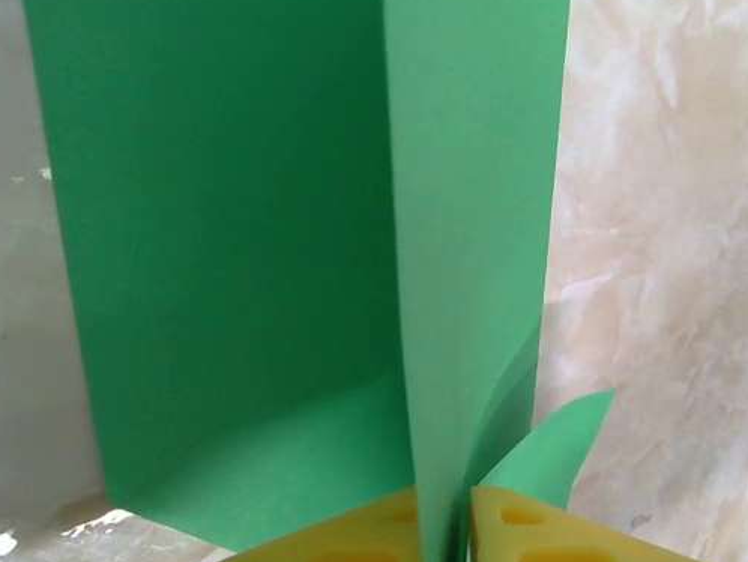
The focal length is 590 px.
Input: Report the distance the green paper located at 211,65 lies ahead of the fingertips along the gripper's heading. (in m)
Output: 0.021 m
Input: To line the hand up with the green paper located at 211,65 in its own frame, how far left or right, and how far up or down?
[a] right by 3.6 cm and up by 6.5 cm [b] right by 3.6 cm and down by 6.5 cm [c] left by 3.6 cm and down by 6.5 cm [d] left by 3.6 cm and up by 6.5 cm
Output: [d] left by 3.6 cm and up by 6.5 cm
